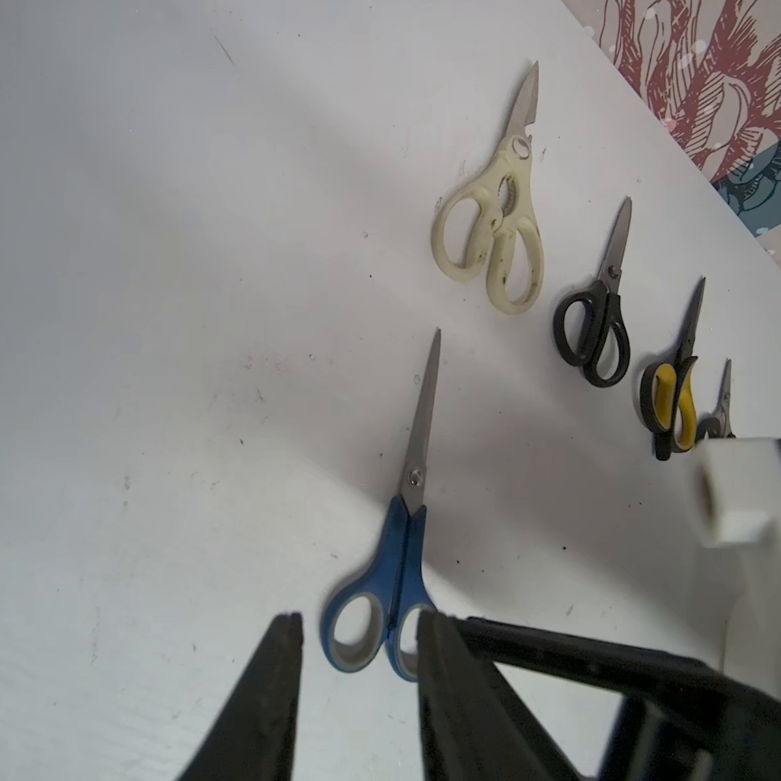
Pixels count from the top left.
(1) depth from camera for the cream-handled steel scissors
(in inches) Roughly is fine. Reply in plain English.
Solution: As far as I can tell, the cream-handled steel scissors are 12 inches from the camera.
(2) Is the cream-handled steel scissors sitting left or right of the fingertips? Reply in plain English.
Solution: To center on the cream-handled steel scissors, the arm must translate right.
